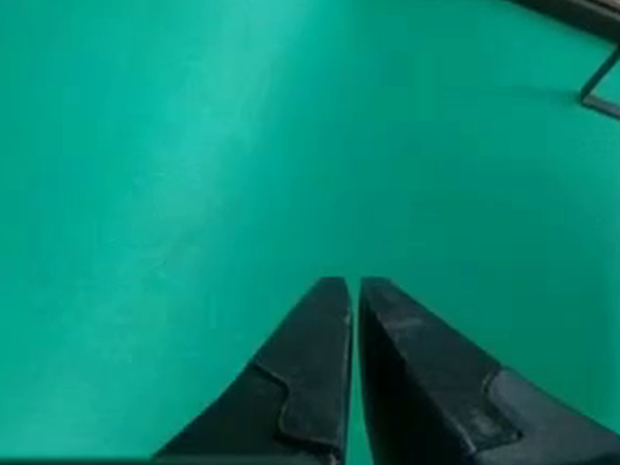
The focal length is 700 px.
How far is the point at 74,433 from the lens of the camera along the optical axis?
30.1cm

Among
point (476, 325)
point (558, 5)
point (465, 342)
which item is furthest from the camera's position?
point (558, 5)

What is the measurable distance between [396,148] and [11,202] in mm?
213

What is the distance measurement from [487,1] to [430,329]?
46.1 cm

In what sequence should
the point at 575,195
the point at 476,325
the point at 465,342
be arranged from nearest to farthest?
the point at 465,342, the point at 476,325, the point at 575,195

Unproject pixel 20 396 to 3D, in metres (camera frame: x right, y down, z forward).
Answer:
(-0.124, 0.070, 0.302)

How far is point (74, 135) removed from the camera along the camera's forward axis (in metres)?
0.369

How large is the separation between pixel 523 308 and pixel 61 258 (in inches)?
9.51

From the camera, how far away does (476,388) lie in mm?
71

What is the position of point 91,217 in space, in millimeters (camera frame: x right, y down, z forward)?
(-109, -8, 349)

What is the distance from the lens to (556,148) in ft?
1.463

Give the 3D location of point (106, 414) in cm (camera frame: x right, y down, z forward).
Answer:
(-8.8, 7.8, 30.8)

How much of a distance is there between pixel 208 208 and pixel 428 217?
12.4 centimetres

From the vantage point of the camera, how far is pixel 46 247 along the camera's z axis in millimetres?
336

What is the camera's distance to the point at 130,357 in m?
0.322

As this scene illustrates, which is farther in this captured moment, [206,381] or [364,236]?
[364,236]

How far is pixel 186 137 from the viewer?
15.16 inches

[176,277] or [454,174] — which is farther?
[454,174]

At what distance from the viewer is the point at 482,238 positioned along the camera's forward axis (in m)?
0.400

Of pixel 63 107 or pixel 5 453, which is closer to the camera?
pixel 5 453

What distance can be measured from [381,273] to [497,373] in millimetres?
300

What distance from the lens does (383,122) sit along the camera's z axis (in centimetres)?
42.3

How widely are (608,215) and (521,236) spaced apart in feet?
0.216
